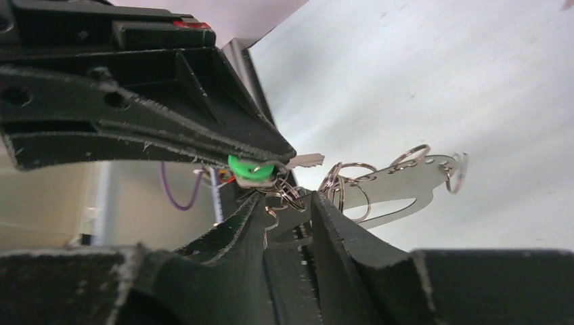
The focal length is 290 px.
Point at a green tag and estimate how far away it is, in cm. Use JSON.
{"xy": [241, 168], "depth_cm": 13.4}
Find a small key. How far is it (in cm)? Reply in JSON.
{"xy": [305, 160], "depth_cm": 15.0}
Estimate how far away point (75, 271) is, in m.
0.033
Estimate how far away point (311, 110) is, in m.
0.469
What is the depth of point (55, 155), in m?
0.130
